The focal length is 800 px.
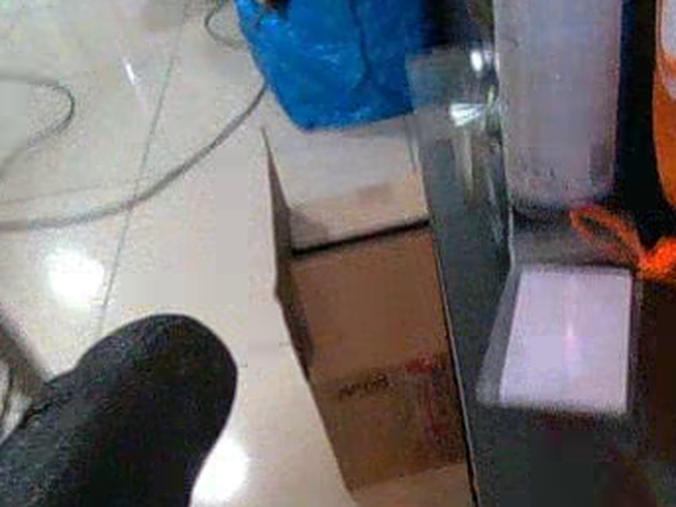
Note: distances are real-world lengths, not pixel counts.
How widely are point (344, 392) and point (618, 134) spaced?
0.498 metres

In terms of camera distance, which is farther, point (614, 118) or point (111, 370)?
point (614, 118)

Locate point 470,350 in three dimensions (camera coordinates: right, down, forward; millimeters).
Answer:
(61, 46, 364)

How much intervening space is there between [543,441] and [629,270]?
10.0 cm

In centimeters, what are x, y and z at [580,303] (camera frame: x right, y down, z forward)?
(11.2, 2.3, 36.0)

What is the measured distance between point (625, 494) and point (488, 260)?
148 millimetres

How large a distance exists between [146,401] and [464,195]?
38.4cm

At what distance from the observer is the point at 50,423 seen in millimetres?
74

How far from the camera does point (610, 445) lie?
0.311 m

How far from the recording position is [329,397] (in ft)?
2.735

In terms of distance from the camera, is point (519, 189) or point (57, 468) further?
point (519, 189)

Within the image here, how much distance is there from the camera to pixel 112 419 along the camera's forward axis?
76mm

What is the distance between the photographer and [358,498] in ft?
2.980

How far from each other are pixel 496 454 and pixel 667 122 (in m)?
0.153

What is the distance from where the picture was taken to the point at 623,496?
0.965 feet

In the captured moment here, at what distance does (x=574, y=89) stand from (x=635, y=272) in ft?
0.295

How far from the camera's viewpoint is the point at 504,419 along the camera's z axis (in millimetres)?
330

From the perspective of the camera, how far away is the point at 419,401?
0.849 metres

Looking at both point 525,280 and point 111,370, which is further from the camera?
point 525,280

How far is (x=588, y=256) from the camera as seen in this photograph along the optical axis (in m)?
0.380

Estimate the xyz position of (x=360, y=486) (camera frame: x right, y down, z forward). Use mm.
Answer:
(26, 274, 918)
